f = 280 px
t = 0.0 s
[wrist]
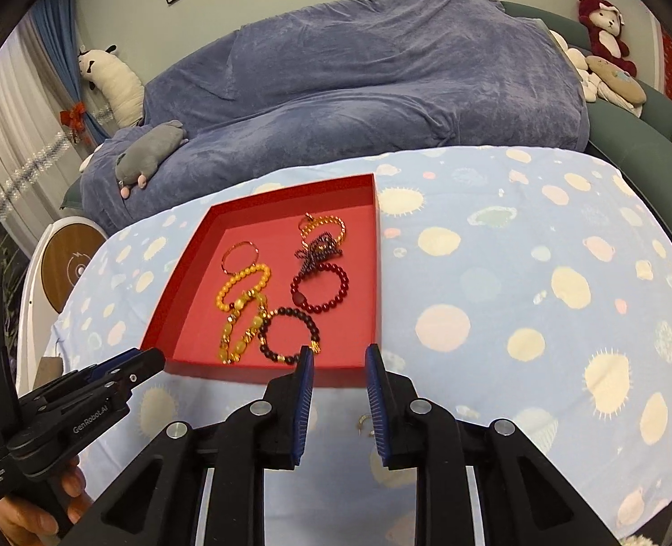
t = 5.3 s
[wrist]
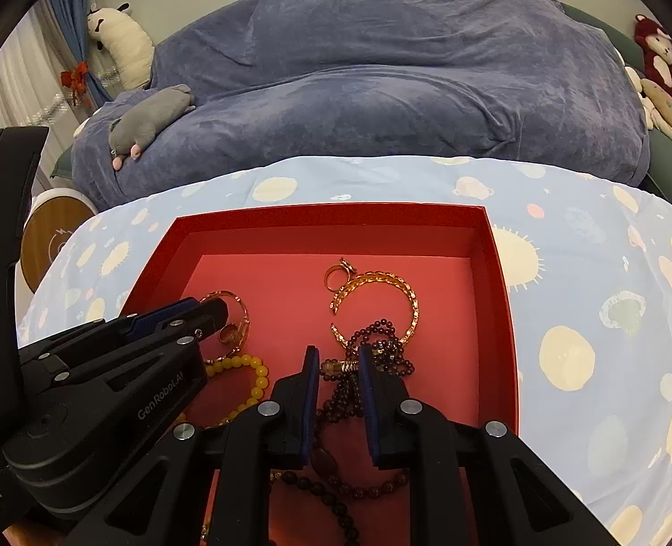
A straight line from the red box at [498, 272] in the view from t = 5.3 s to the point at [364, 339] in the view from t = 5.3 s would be 8.2 cm long.
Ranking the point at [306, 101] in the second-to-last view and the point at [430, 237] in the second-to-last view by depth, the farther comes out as the point at [306, 101] in the second-to-last view.
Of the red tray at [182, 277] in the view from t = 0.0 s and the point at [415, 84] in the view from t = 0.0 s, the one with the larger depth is the point at [415, 84] in the view from t = 0.0 s.
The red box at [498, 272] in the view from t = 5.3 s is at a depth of 12.3 cm.
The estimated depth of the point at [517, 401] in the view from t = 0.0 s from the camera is 16.4 cm.
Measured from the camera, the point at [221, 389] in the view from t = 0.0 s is 23.7 cm away.
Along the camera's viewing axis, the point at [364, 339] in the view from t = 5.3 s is 15.4 cm out.
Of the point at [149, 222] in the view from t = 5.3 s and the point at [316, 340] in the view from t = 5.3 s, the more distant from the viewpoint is the point at [149, 222] in the view from t = 5.3 s.
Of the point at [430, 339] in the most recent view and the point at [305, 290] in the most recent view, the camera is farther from the point at [305, 290] in the most recent view.
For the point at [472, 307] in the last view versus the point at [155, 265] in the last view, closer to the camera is the point at [472, 307] in the last view.
